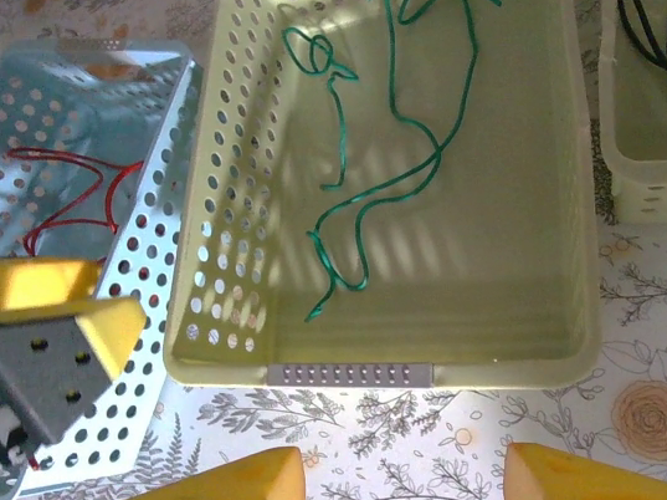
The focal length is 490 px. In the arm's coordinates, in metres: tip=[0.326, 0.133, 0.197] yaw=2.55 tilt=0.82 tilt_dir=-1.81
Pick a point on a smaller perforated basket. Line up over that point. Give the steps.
Smaller perforated basket: pixel (112, 101)
Where the gripper would land: (522, 451)
Gap right in the image: about -0.311 m
Gap up in the image: about 0.286 m
Image right, in the arm's axes = (cos(yaw), sin(yaw)) = (cos(2.55), sin(2.55)) = (-0.830, 0.558)
Image up, in the arm's axes = (-sin(yaw), cos(yaw)) = (-0.558, -0.830)
Move = gap right * image right + gap up * image up = -0.311 * (-0.830, 0.558) + 0.286 * (-0.558, -0.830) = (0.099, -0.411) m
Target = tip + move = (0.326, 0.133) + (0.099, -0.411) = (0.425, -0.278) m
Length of the move = sqrt(0.099^2 + (-0.411)^2) = 0.423 m
Lined up to begin with (within 0.02 m)? 0.423 >= 0.02, so no
